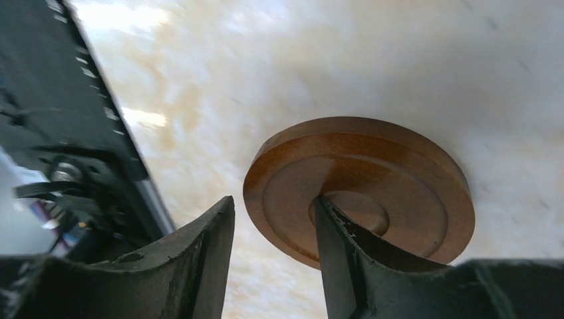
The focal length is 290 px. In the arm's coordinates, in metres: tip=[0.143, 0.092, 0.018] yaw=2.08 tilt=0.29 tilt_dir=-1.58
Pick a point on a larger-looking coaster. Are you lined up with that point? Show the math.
Larger-looking coaster: at (357, 159)
Where the gripper would land: (275, 199)
Error right in the image ~ 0.036 m
Error up in the image ~ 0.035 m
Image right, in the arm's axes = (cos(yaw), sin(yaw)) = (cos(2.08), sin(2.08)) = (-0.487, 0.873)
Image up, in the arm's axes = (-sin(yaw), cos(yaw)) = (-0.873, -0.487)
Move = error right * image right + error up * image up = 0.036 * (-0.487, 0.873) + 0.035 * (-0.873, -0.487) = (-0.048, 0.014) m
Target = tip + move = (0.143, 0.092) + (-0.048, 0.014) = (0.095, 0.106) m
Length of the move = sqrt((-0.048)**2 + 0.014**2) = 0.050 m
Lined up (within 0.02 m)? 0.050 >= 0.02, so no
